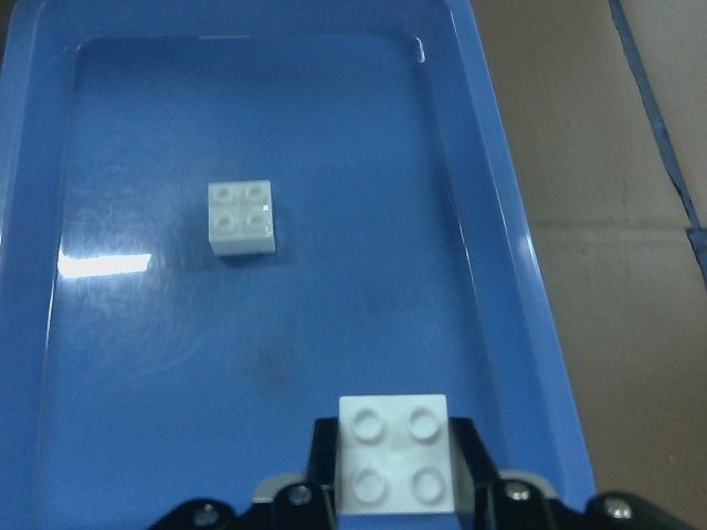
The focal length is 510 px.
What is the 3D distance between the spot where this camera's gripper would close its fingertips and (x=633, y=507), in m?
0.07

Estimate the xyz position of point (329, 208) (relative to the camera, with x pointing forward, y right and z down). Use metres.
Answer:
(0.290, -0.015, -0.032)

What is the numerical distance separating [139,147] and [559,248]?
0.25 m

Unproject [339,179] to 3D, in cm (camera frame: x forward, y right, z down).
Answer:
(29.8, -0.9, -5.0)

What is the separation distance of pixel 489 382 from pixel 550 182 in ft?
0.43

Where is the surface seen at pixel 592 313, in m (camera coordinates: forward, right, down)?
(0.284, 0.131, 0.026)

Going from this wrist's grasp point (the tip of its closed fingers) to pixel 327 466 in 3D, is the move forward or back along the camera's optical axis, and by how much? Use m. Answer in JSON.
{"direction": "back", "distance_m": 0.032}

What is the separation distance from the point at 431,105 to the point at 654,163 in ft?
0.48

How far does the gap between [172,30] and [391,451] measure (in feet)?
0.96

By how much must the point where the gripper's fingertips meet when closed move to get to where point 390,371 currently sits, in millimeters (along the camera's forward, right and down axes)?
(99, 6, -4)

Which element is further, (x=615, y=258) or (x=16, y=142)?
(x=615, y=258)

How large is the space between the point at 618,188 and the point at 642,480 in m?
0.17

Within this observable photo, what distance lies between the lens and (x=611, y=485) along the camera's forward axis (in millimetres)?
250

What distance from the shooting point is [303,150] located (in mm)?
302

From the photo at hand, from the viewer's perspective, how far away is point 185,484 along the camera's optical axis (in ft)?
0.76

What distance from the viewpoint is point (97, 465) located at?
0.23 metres

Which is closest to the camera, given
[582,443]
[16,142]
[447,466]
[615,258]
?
[447,466]

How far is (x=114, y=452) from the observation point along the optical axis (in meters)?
0.23

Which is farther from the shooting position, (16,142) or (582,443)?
(16,142)

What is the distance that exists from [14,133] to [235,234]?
0.12m

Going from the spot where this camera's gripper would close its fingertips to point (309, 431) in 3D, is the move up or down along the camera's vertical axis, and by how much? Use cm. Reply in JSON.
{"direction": "down", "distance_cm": 2.2}

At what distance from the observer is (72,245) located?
0.27 meters

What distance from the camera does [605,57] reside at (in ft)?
1.16

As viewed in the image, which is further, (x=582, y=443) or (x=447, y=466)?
(x=582, y=443)

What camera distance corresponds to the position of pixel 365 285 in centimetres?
27.5

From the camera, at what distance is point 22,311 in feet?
0.79

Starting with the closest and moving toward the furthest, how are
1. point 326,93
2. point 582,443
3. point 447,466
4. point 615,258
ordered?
1. point 447,466
2. point 582,443
3. point 615,258
4. point 326,93
